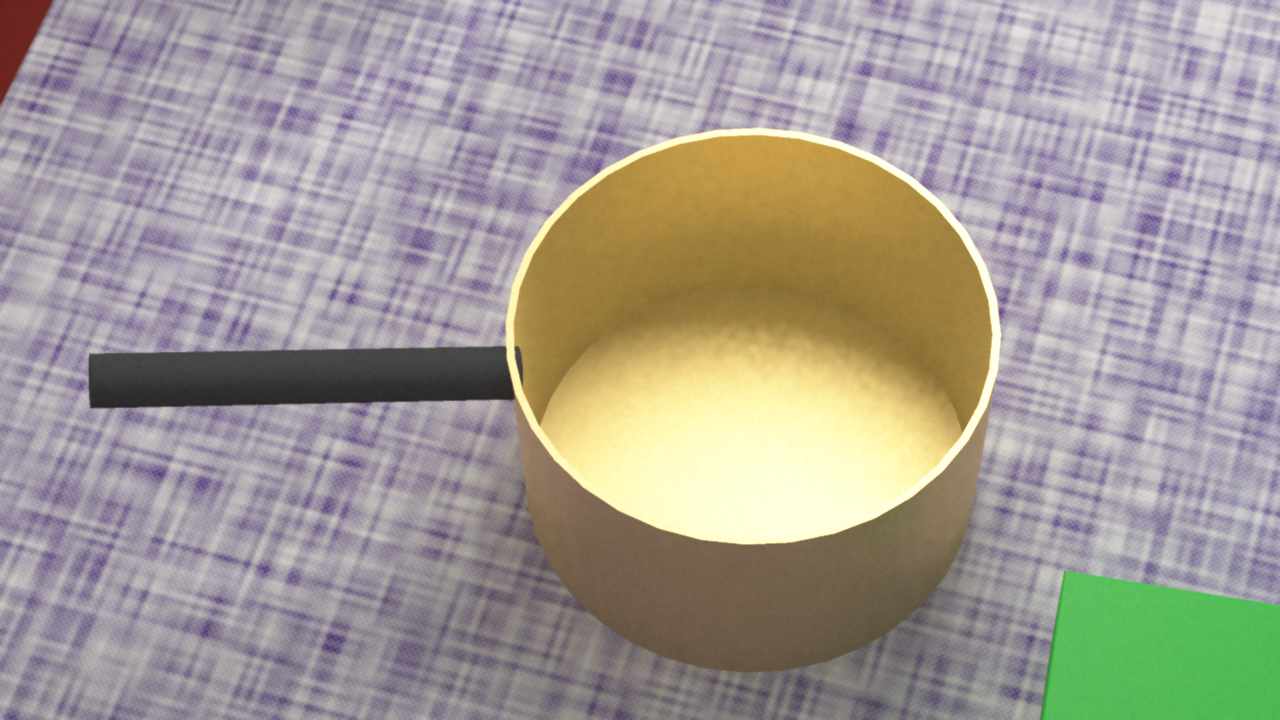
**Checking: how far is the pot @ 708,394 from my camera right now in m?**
1.50 m

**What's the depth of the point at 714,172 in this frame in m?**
1.46 m

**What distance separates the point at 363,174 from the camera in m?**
1.58 m

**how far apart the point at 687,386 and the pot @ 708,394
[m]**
0.01 m

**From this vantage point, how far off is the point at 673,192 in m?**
1.47 m

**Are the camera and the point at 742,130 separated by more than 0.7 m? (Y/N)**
Y

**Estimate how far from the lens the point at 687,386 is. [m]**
1.51 m

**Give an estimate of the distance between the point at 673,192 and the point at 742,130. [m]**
0.04 m

